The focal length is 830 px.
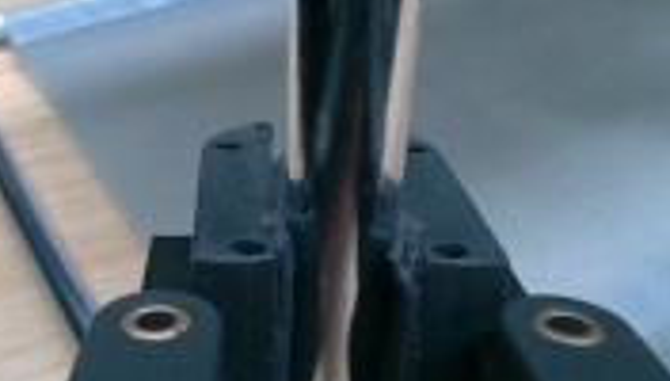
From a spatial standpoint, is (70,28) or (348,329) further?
(70,28)

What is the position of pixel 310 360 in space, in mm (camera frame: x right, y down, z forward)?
(-3, 18, 87)

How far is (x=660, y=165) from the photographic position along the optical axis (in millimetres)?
267

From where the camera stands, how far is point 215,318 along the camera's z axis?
0.236ft

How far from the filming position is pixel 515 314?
77 mm

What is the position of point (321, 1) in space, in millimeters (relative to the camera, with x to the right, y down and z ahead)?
(-1, -17, 73)

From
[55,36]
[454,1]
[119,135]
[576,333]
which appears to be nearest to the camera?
[576,333]

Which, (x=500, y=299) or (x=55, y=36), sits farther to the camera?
(x=55, y=36)

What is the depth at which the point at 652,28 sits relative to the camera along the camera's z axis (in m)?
0.336

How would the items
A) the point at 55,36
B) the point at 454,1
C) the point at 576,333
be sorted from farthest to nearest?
the point at 454,1, the point at 55,36, the point at 576,333

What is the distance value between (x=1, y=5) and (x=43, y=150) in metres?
0.111

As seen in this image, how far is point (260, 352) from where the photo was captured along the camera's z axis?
0.079 m

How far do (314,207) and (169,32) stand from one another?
0.831 feet

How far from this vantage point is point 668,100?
0.969ft

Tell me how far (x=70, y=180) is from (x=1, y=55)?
88 millimetres

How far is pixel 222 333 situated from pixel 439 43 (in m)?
0.256

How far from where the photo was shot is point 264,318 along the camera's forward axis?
78 mm

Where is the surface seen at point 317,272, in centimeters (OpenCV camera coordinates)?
(-0.2, 0.8, 8.4)

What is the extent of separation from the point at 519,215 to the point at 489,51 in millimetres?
94

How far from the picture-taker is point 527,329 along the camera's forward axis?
7.4cm

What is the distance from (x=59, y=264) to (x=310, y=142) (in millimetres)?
157

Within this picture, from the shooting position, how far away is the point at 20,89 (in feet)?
0.930

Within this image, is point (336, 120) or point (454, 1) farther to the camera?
point (454, 1)
